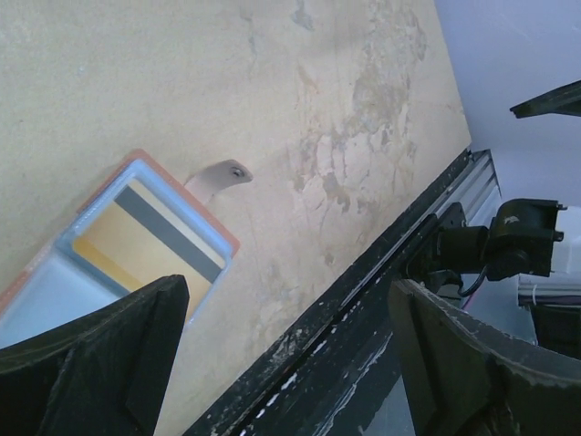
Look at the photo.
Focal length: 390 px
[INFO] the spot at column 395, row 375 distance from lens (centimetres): 43.8
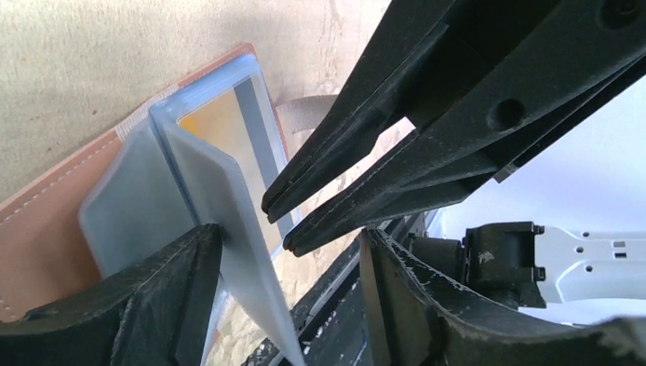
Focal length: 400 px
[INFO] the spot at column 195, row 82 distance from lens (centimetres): 17.2
